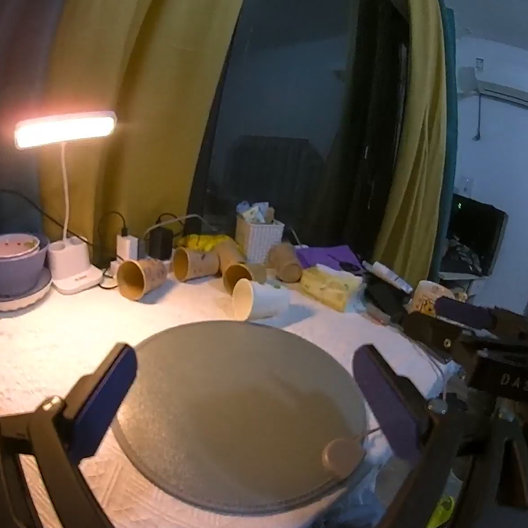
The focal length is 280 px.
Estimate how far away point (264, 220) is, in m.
0.71
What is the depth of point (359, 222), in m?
1.20
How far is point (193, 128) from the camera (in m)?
0.55
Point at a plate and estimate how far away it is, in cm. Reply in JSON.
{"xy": [7, 245], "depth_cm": 38.9}
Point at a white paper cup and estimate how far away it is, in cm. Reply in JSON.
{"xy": [255, 300], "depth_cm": 44.6}
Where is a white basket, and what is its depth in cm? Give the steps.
Location: (255, 239)
Opposite edges: (235, 239), (279, 242)
Apparent span = sqrt((279 - 235)^2 + (242 - 239)^2) = 44 px
True span ≈ 11.5 cm
Distance = focal length * true span / apparent span = 280 * 11.5 / 44 = 73.2 cm
